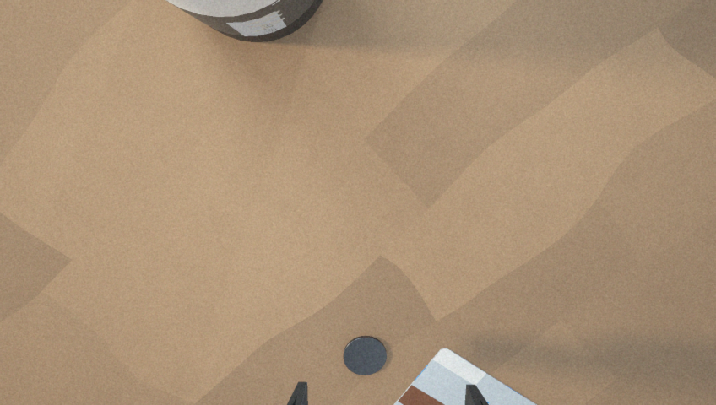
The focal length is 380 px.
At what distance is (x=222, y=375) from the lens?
0.205 m

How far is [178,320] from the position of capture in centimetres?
19.7

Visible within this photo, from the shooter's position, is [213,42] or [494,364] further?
[494,364]

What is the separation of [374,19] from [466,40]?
0.137ft

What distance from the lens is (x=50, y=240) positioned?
0.606 feet

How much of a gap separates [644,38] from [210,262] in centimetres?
22.8

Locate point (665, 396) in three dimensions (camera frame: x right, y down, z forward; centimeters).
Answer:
(17.6, 11.1, 21.7)

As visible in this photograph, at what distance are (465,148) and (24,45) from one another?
20.0 centimetres

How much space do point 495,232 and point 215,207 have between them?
0.138 metres

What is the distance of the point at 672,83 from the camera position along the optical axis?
175 mm

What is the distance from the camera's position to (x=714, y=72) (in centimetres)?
17.4

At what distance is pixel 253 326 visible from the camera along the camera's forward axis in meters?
0.199

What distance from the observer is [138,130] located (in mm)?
173

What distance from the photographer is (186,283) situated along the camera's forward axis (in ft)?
0.630

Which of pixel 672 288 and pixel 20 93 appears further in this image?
pixel 672 288

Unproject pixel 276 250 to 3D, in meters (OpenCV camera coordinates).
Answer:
(-0.041, 0.024, 0.189)
